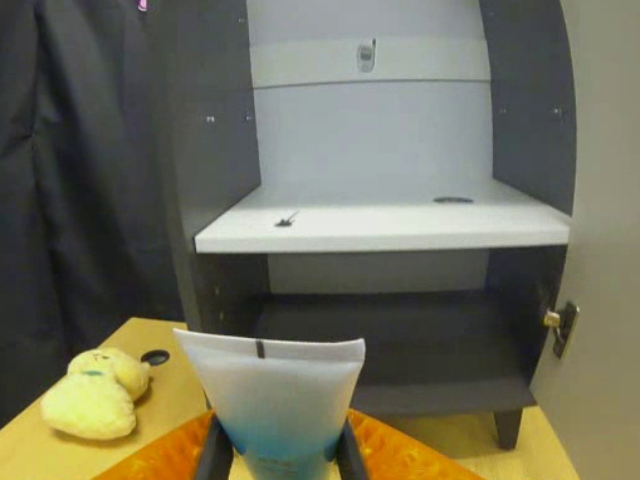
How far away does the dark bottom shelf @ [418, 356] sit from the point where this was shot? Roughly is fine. 43 cm
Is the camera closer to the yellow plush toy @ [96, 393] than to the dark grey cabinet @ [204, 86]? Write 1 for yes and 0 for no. 0
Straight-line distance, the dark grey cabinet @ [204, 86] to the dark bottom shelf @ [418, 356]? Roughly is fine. 39 cm
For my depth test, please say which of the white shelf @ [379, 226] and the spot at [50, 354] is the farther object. the spot at [50, 354]
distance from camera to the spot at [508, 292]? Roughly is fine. 47 cm
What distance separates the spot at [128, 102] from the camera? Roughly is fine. 85 cm
